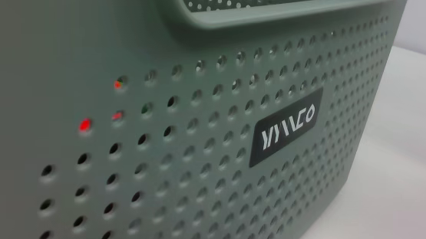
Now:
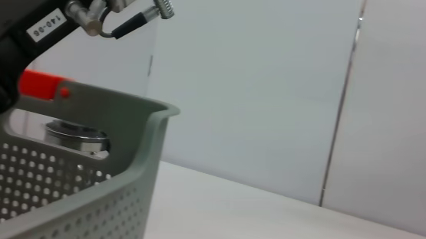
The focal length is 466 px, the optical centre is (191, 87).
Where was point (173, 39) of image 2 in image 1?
out of view
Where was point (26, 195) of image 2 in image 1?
hidden
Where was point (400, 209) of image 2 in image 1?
out of view
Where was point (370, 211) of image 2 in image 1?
out of view
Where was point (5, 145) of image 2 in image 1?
out of view
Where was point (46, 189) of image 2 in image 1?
hidden
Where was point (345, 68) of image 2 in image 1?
out of view
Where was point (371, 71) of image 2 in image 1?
out of view
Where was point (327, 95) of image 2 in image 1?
out of view
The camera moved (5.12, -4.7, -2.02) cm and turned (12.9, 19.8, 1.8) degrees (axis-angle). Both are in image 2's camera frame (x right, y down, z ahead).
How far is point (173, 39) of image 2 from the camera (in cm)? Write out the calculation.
Same point in image 1: out of view, so can't triangulate
Depth: about 97.0 cm
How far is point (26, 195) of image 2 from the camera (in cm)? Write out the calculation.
Same point in image 1: hidden, so can't triangulate
Depth: about 43.6 cm
